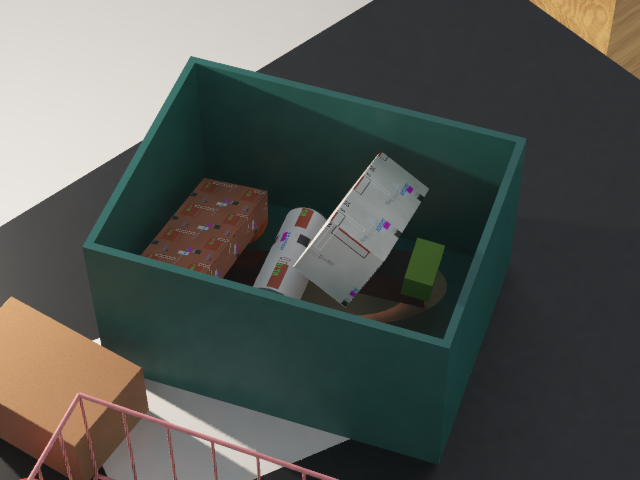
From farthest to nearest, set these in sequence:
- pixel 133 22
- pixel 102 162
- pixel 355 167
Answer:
1. pixel 133 22
2. pixel 102 162
3. pixel 355 167

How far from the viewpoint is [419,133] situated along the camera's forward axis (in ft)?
6.05

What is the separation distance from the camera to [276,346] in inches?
68.09

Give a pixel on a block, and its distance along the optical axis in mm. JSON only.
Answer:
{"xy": [422, 269], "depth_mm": 1766}

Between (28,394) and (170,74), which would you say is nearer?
(28,394)

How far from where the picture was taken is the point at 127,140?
10.020 ft

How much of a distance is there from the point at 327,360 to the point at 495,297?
28.8cm

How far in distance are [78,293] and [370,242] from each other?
434 millimetres

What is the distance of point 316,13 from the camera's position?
326.7cm

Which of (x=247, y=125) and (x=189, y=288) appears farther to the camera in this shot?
(x=247, y=125)

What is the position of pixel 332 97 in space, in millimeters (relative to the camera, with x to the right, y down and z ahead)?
(14, -161, 1848)

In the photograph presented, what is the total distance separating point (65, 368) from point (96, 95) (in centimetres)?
141.8

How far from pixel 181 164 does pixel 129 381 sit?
295mm

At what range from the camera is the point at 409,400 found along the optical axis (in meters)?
1.72

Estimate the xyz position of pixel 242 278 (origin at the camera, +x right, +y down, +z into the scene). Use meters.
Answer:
(-0.092, 0.046, 1.949)

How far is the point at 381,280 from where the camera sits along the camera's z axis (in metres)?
1.81

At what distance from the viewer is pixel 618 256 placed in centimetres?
198.0

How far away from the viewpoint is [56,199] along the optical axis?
2.04 meters
